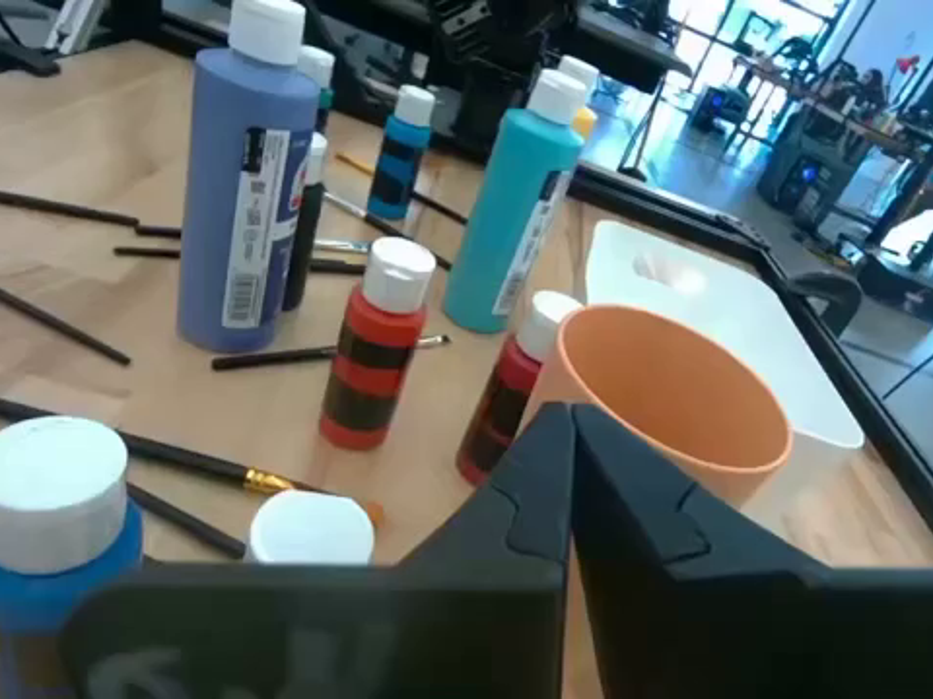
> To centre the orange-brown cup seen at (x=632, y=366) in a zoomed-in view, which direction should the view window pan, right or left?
right
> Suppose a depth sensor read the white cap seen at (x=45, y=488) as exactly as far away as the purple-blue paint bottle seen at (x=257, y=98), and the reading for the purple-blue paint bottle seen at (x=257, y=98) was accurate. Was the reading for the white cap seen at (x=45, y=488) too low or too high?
too high
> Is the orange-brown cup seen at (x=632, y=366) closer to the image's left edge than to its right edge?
no
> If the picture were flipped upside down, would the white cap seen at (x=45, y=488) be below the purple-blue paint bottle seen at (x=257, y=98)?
no
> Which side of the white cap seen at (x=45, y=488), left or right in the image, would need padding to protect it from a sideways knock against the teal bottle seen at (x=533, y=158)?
right
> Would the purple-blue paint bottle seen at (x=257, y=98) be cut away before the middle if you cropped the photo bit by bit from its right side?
no
